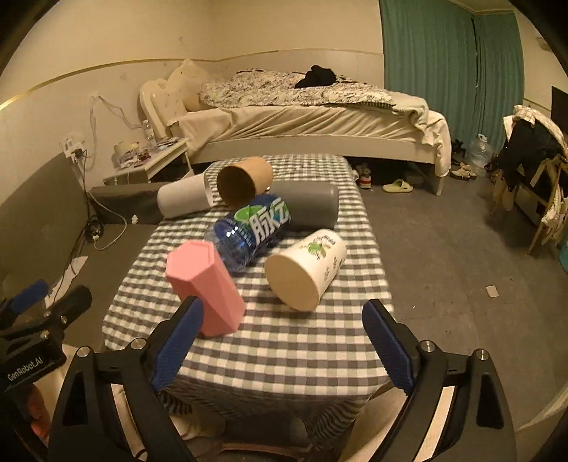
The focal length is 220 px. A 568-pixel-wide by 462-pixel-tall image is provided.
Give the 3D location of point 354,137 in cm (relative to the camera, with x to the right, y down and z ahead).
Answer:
(41.8, -60.6, 116.6)

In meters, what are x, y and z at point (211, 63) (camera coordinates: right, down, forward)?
(-0.887, -2.136, 1.917)

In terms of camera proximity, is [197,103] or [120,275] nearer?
[120,275]

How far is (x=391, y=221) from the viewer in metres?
1.147

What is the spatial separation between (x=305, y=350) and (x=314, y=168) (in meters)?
0.429

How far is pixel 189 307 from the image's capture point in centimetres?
9.2

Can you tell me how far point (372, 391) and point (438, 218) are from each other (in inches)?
53.32

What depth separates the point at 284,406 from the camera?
0.189 m

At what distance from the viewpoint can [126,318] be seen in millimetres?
229

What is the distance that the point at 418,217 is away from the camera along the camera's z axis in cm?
115.9

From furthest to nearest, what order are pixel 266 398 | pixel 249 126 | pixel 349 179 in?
pixel 249 126 → pixel 349 179 → pixel 266 398

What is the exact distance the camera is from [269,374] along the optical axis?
0.598ft

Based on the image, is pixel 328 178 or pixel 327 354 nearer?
pixel 327 354

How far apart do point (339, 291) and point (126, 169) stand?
118.4cm

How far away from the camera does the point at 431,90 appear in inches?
74.19

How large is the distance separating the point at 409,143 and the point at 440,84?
2021mm

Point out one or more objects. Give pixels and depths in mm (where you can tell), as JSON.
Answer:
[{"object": "pink hexagonal cup", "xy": [204, 288], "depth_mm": 175}, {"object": "brown cup", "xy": [243, 181], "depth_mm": 416}, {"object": "grey cup", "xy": [305, 204], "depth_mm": 307}, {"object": "blue water bottle", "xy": [248, 230]}, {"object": "checked tablecloth", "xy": [284, 341], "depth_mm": 209}, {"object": "white printed cup", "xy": [305, 268], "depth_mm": 197}]

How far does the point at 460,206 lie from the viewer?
4.014ft
